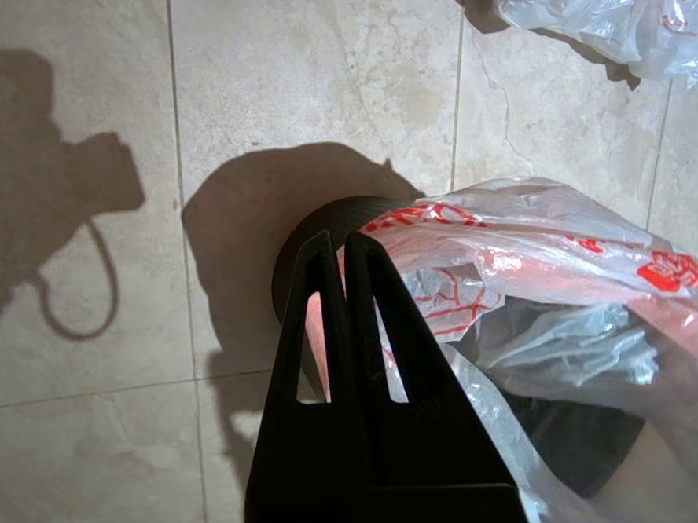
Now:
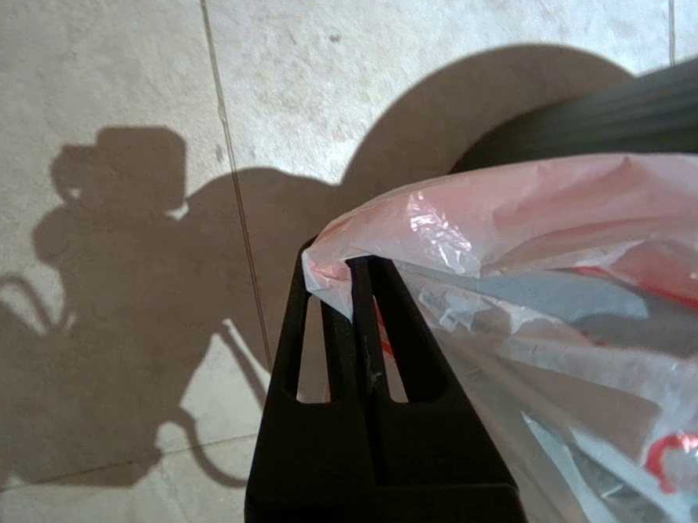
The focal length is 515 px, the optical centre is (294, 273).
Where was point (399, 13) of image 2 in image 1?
[295, 133]
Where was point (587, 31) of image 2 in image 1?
[405, 157]
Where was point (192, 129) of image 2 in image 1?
[160, 187]
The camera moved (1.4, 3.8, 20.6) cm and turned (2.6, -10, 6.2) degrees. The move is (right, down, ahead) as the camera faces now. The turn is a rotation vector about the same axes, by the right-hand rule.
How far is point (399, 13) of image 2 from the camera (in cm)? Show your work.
Same point in image 1: (295, 133)
Lens distortion: small
Corrected for the turn = (295, 133) rotated by (-2.6, 10, -6.2) degrees = (371, 152)
Parallax in y = 152 - 13 = 139 px
Pixels from centre = 152 - 273 = -121 px
Depth = (focal length * move down - pixels from centre * move ahead) / parallax = (515 * 3.8 - (-121) * 20.6) / 139 = (1957 - (-2492.6)) / 139 = 4449.6 / 139 = 32.0 cm
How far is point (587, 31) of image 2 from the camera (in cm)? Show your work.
Same point in image 1: (405, 157)
Lens distortion: small
Corrected for the turn = (405, 157) rotated by (-2.6, 10, -6.2) degrees = (489, 159)
Parallax in y = 159 - 31 = 128 px
Pixels from centre = 159 - 273 = -114 px
Depth = (focal length * move down - pixels from centre * move ahead) / parallax = (515 * 3.8 - (-114) * 20.6) / 128 = (1957 - (-2348.4)) / 128 = 4305.4 / 128 = 33.6 cm
